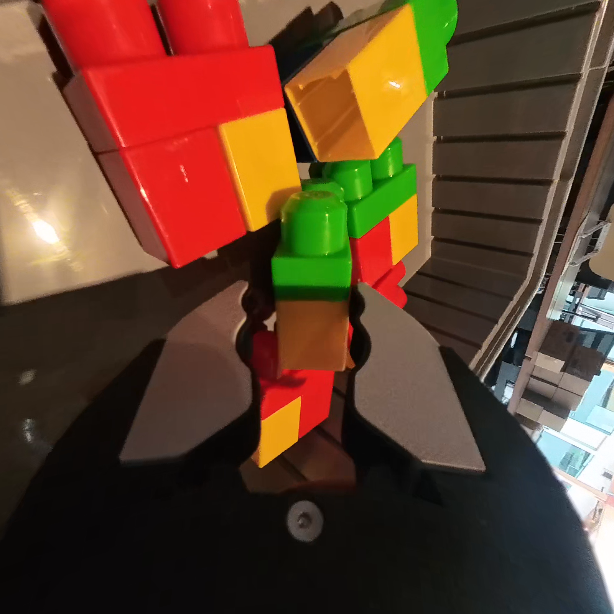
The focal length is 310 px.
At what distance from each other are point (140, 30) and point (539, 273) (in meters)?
0.326

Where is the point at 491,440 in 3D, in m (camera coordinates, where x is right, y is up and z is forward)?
(0.040, -0.029, 0.069)

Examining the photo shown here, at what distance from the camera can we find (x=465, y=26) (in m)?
0.206

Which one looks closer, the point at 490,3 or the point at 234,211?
the point at 234,211

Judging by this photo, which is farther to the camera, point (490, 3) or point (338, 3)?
point (490, 3)

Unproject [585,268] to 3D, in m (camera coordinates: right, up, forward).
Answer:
(2.754, 0.387, 3.116)

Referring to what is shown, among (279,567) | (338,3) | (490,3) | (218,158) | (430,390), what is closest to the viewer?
(279,567)

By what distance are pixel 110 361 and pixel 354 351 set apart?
0.350ft

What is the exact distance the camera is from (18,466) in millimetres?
122

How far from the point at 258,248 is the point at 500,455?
0.138 meters

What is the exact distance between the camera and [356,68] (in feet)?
0.315

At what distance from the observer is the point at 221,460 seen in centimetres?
6.9

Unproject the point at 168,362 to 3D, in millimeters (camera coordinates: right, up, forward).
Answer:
(-38, -15, 83)

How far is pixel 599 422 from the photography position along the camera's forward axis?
503.7 cm

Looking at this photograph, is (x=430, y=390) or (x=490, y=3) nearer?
(x=430, y=390)

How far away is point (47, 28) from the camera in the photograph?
8.9cm

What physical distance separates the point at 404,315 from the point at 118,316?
4.59 inches

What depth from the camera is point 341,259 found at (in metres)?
0.118

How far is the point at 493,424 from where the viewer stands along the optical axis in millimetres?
72

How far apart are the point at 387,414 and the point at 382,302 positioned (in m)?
0.050

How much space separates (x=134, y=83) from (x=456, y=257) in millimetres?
307

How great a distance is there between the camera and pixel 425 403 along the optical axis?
0.076 metres

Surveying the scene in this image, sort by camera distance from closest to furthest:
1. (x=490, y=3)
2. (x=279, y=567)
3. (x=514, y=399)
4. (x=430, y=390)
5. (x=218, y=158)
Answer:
(x=279, y=567), (x=430, y=390), (x=218, y=158), (x=490, y=3), (x=514, y=399)
